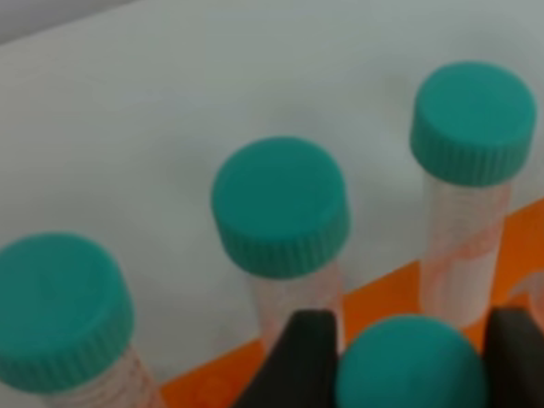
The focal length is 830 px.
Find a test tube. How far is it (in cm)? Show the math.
Pixel: (411, 396)
Edge pixels: (336, 403), (487, 403)
Size in pixels = 487 − 336 = 151 px
Real size ≈ 1.9 cm
Distance = focal length × real size / size in pixels = 830 × 1.9 / 151 = 10.4 cm
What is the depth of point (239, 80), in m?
0.30
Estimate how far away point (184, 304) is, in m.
0.24
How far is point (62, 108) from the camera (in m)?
0.29
